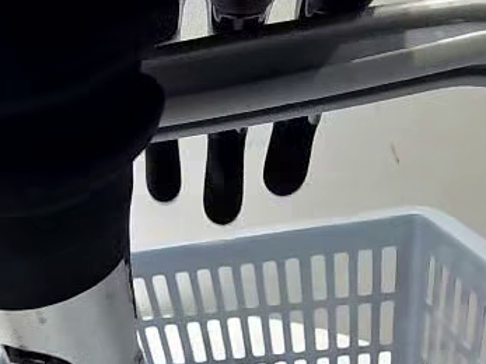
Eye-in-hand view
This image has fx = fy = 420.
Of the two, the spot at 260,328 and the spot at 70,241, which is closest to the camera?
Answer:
the spot at 70,241
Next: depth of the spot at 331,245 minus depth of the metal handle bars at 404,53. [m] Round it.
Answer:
0.21 metres
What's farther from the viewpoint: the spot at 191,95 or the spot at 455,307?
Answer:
the spot at 455,307
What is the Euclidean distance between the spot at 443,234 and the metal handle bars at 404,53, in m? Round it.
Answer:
0.20 metres
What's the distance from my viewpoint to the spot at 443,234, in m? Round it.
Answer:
0.26 metres
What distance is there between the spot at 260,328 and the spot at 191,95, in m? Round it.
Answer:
0.29 metres
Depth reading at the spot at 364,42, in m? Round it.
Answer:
0.09 metres
